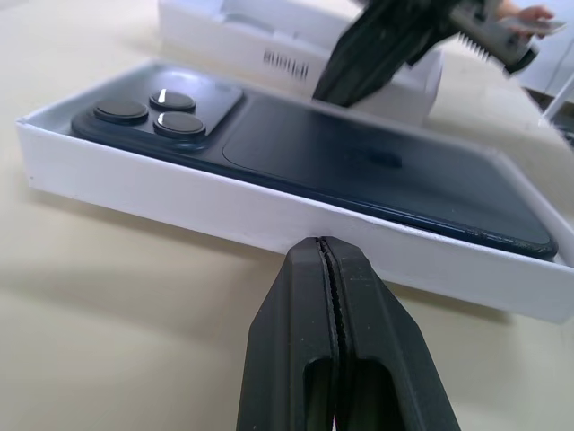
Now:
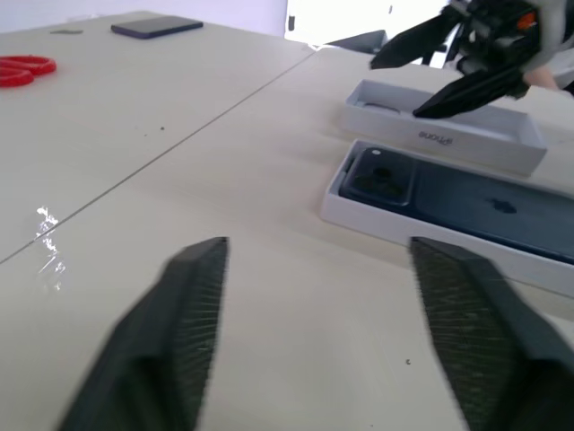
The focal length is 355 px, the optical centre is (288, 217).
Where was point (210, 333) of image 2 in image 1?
on the gripper
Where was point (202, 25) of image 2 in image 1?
out of view
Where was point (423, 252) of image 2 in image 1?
on the gripper
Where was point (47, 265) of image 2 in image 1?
out of view
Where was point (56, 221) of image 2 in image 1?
out of view
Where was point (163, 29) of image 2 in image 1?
out of view
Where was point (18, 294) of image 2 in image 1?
out of view
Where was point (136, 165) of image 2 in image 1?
out of view
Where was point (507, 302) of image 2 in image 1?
on the gripper
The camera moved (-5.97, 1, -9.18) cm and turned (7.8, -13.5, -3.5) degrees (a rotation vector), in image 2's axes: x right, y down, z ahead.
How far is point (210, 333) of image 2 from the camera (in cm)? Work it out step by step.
In image 1: it moves with the camera, so can't triangulate
Estimated depth ~ 8.1 cm
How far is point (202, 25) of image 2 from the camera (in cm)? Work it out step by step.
In image 1: out of view, so can't triangulate
Estimated depth ~ 64.8 cm
